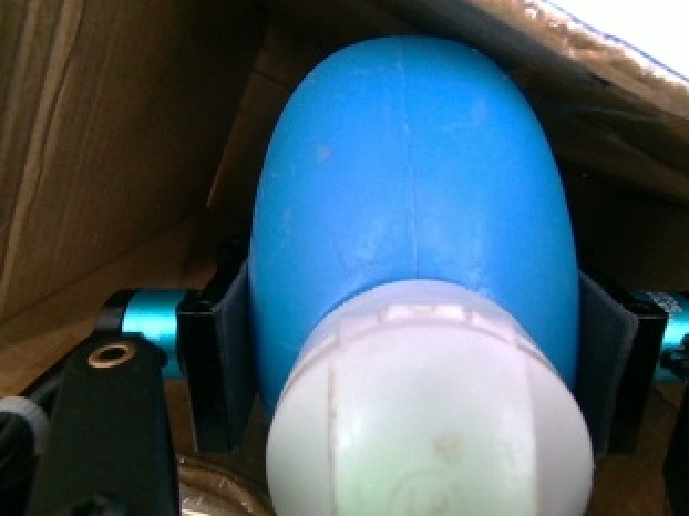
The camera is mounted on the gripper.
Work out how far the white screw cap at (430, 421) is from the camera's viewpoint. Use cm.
5.3 cm
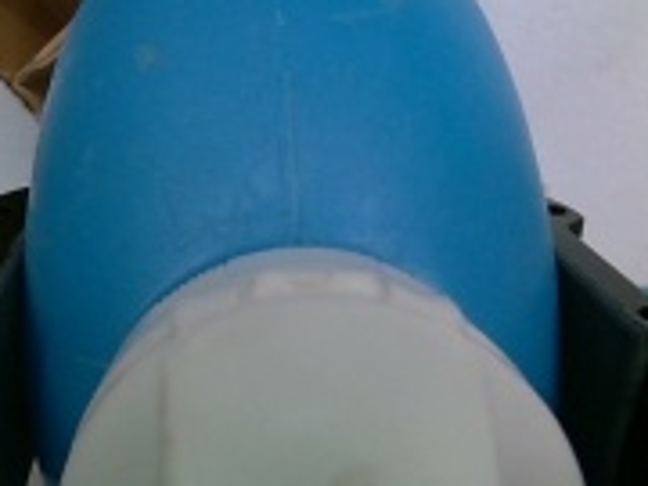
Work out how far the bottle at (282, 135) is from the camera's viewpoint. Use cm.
8.0 cm
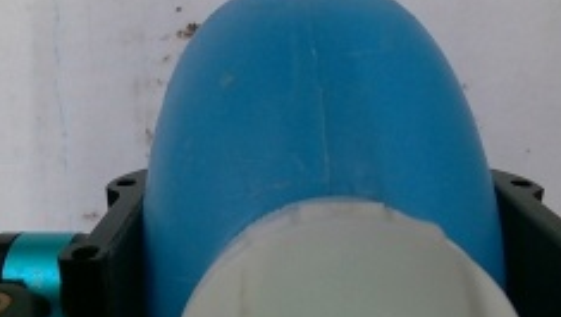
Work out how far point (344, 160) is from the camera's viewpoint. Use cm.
7.8 cm
